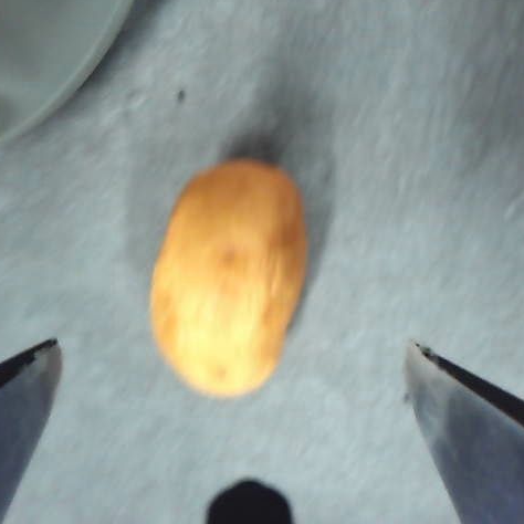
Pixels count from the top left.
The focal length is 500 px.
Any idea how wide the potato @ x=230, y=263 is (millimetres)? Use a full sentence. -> The real-world width of the potato @ x=230, y=263 is close to 57 millimetres.
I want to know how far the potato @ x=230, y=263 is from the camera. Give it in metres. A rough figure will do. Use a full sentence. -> Measured from the camera, the potato @ x=230, y=263 is 0.18 metres away.
